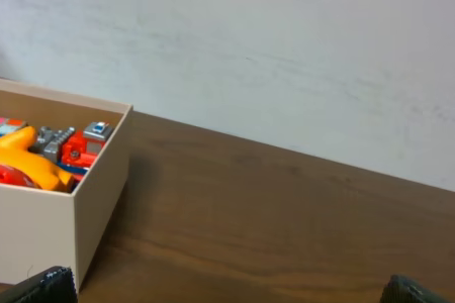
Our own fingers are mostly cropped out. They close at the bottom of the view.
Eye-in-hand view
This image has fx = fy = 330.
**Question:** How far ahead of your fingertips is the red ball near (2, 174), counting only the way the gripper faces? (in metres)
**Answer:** 0.152 metres

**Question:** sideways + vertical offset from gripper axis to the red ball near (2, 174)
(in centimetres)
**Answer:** Left by 17.0 centimetres and down by 2.9 centimetres

